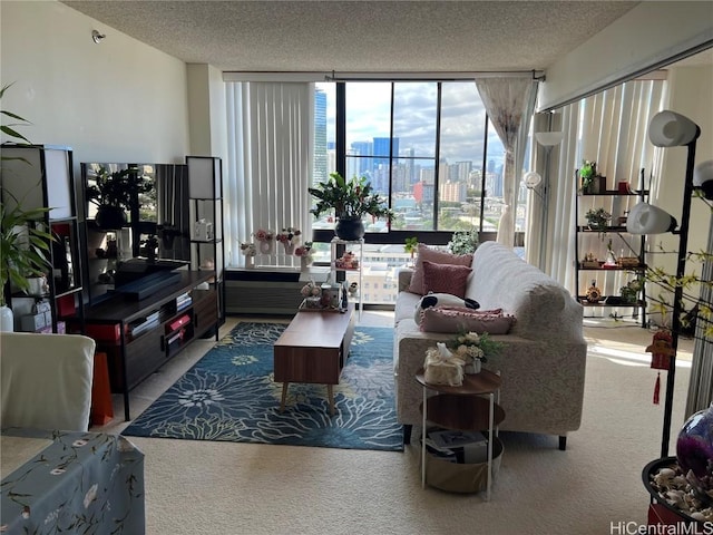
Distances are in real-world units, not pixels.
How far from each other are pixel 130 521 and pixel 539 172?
5015mm

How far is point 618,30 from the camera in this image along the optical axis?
140 inches

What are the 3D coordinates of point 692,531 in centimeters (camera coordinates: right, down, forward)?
(113, 88, 183)

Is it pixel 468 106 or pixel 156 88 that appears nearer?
pixel 156 88

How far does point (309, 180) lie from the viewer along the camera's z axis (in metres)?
5.83

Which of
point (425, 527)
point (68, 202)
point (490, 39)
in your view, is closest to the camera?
point (425, 527)

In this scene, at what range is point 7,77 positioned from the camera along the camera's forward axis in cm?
295

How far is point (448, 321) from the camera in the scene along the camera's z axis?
115 inches

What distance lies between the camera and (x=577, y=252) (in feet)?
18.1

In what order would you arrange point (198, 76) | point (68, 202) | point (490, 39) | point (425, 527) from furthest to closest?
1. point (198, 76)
2. point (490, 39)
3. point (68, 202)
4. point (425, 527)

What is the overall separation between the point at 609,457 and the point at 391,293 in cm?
340

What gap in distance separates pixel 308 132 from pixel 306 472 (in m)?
3.87

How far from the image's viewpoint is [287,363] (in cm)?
337

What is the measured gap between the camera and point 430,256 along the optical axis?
491 centimetres

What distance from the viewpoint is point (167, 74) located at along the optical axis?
489 cm

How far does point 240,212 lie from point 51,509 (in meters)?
4.73

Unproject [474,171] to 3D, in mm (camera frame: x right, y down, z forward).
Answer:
(1257, -1031, 5832)

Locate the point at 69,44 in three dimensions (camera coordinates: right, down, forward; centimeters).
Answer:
(-182, -142, 347)

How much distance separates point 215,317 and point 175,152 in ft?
5.27

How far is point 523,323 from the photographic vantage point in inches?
115

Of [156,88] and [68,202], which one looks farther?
[156,88]

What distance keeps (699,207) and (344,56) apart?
3.63 meters
